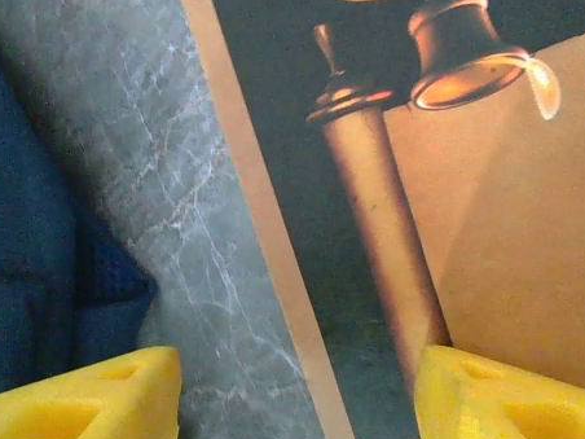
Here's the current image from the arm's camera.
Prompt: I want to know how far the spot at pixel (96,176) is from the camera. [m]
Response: 0.167 metres

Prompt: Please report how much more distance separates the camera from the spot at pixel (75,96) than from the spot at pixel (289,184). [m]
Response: 0.065 metres

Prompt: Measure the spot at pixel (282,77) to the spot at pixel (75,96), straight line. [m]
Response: 0.100 metres

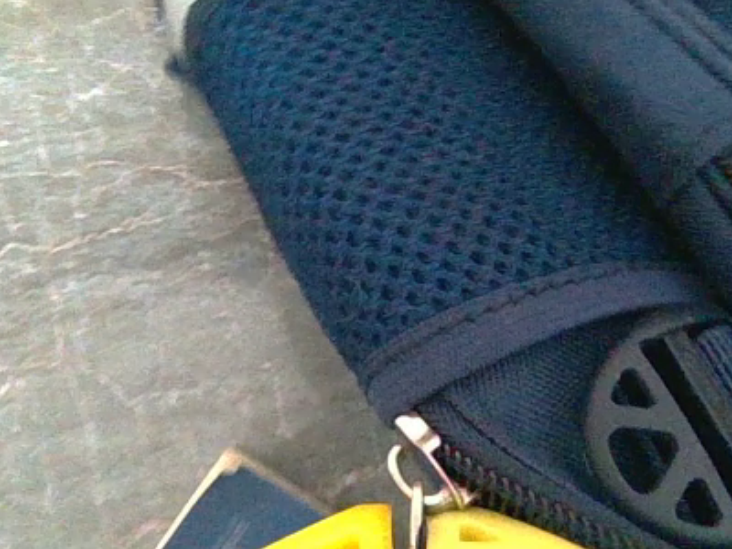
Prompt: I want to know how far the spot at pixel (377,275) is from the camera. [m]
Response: 0.107 metres

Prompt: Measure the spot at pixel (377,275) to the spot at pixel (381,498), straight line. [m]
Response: 0.082 metres

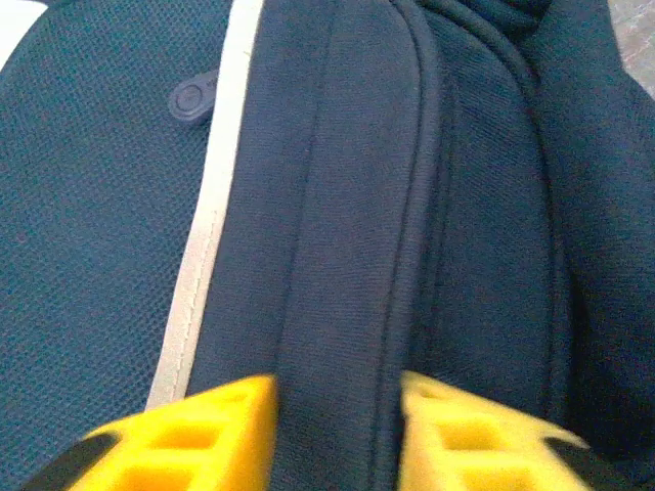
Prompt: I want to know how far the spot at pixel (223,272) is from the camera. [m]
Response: 0.110 metres

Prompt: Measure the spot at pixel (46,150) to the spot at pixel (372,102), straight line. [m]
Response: 0.103 metres

